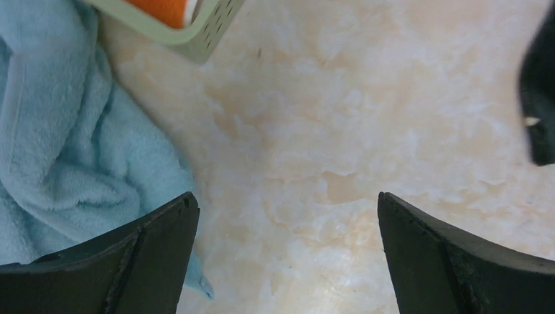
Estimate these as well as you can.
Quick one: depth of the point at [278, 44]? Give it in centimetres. 26.4 centimetres
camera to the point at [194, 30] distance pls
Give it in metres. 0.175 metres
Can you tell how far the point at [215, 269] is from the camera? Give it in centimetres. 25.9 centimetres
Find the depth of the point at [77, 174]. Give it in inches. 7.8 inches
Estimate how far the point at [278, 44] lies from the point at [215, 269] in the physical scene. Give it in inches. 7.8 inches
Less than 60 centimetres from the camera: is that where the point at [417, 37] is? yes
